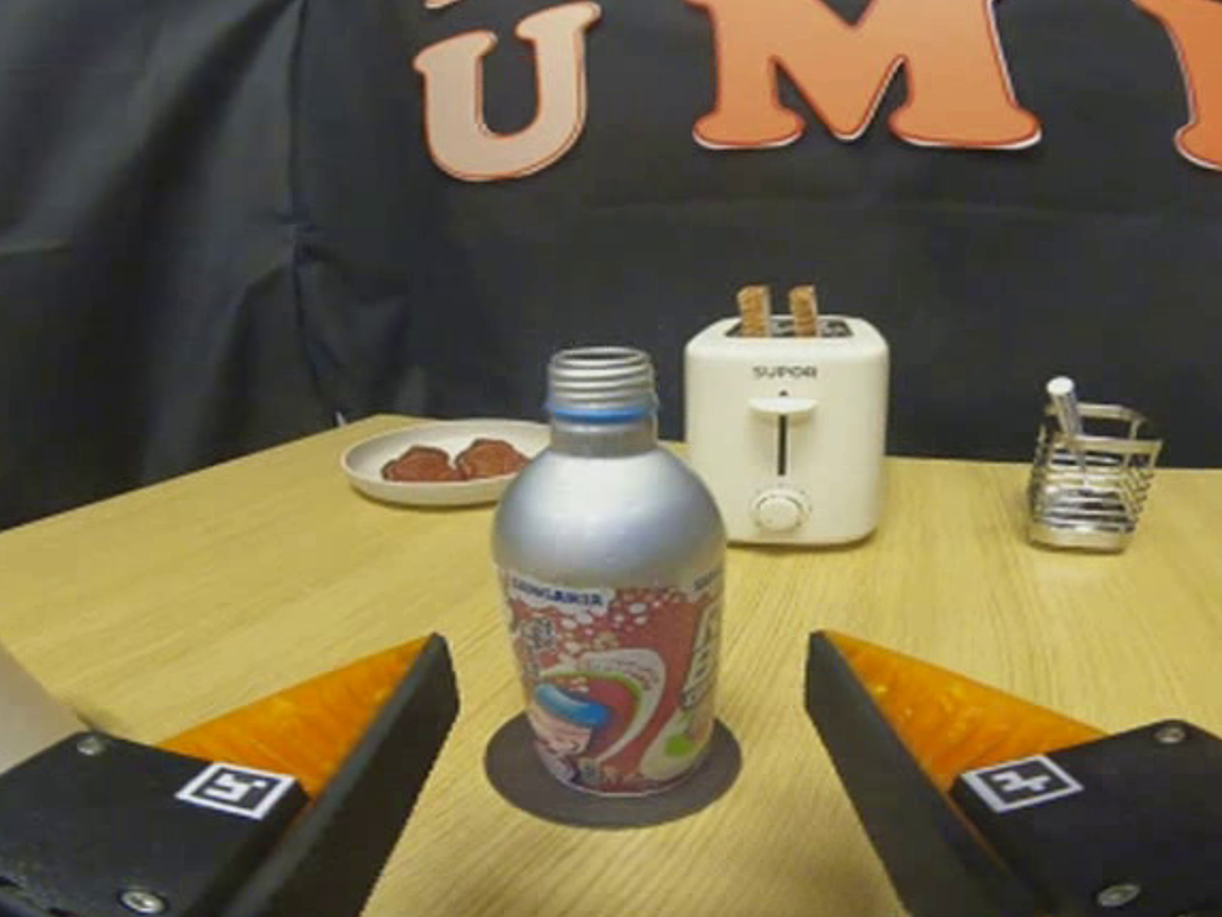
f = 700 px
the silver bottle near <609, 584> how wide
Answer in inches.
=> about 2.6 inches
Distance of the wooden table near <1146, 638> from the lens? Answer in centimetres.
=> about 27.1 centimetres
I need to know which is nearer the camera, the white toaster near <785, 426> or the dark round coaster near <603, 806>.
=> the dark round coaster
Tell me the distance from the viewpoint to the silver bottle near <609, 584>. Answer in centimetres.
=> about 18.8 centimetres
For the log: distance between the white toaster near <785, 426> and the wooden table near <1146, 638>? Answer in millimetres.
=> about 266 millimetres
